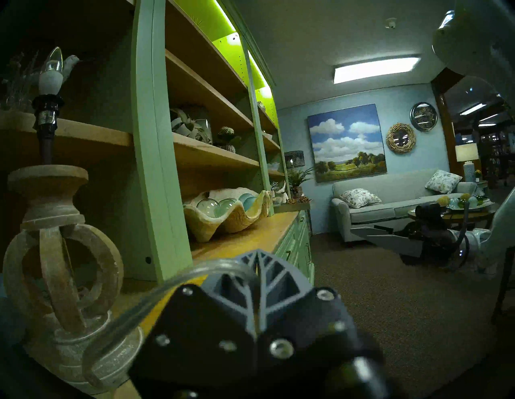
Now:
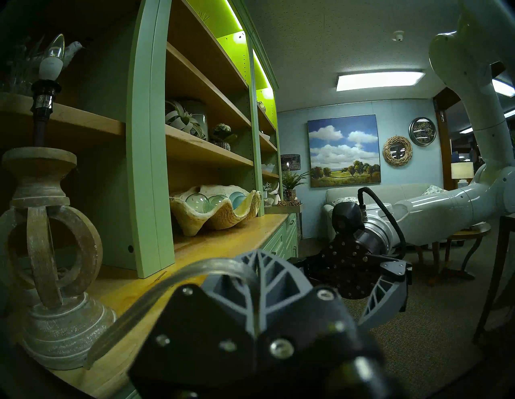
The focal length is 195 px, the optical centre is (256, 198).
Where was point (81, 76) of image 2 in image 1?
[81, 90]
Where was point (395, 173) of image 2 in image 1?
[400, 160]
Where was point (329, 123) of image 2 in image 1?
[329, 116]
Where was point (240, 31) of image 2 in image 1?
[233, 32]
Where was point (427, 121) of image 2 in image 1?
[427, 105]
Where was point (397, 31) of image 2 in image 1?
[389, 18]
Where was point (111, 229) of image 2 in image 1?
[127, 242]
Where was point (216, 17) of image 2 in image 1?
[208, 21]
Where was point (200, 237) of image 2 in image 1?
[214, 242]
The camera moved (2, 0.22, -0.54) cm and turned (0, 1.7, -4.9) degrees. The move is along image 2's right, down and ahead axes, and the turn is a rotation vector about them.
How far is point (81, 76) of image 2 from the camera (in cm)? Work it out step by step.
Same point in image 1: (81, 90)
Lens distortion: too large to triangulate
Estimated depth ≈ 40.0 cm
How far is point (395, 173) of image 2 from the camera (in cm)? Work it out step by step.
Same point in image 1: (400, 160)
Lens distortion: too large to triangulate
Estimated depth ≈ 307.5 cm
